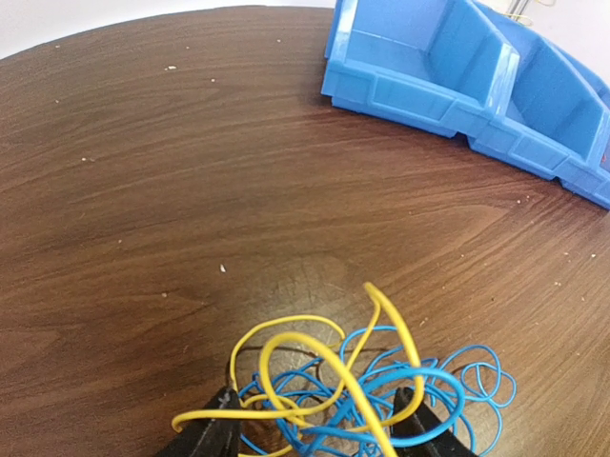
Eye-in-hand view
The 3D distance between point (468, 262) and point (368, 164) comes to 4.4 inches.
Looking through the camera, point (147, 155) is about 8.6 inches away.
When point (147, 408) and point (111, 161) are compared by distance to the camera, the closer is point (147, 408).
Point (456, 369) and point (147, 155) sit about 10.5 inches from each other.
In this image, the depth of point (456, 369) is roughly 7.0 inches.
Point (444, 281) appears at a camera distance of 8.3 inches.
